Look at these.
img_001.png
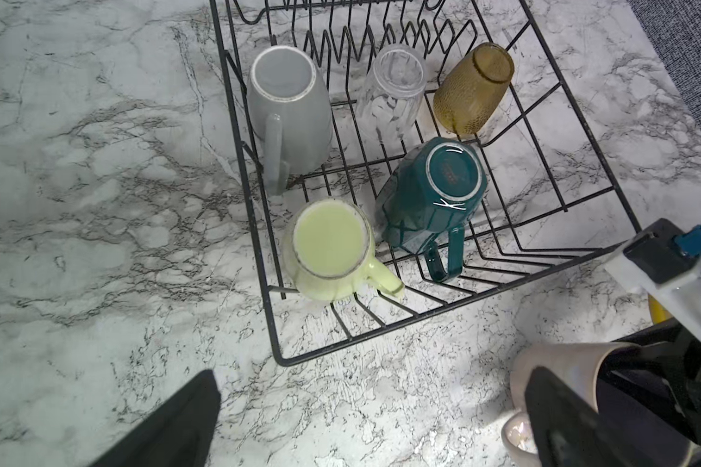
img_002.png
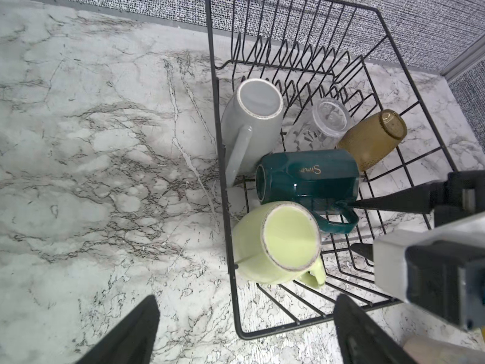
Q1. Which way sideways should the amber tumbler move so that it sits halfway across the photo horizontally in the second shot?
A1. left

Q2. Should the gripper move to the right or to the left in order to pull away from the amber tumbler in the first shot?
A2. left

